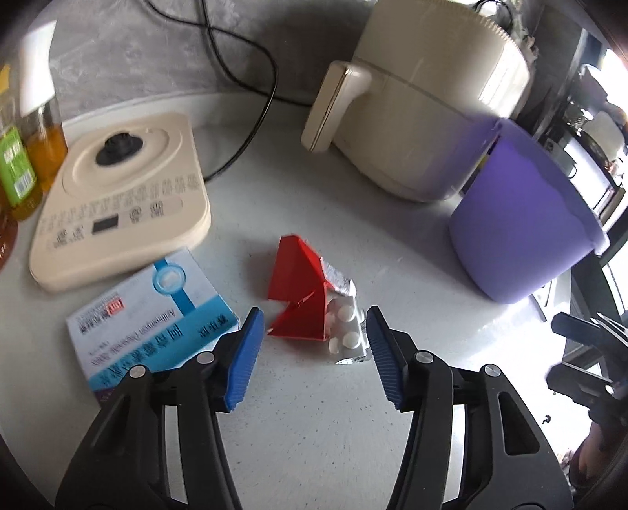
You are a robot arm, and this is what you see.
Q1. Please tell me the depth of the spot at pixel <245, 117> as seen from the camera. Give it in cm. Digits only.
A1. 30.3

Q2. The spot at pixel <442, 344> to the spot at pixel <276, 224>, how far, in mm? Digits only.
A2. 180

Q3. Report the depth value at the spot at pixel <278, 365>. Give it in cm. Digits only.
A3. 13.7

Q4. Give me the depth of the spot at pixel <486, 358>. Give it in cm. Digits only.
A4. 17.7

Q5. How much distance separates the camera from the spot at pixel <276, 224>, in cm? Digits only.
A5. 20.6

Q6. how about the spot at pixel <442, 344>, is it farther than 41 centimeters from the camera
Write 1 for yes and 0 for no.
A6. 0

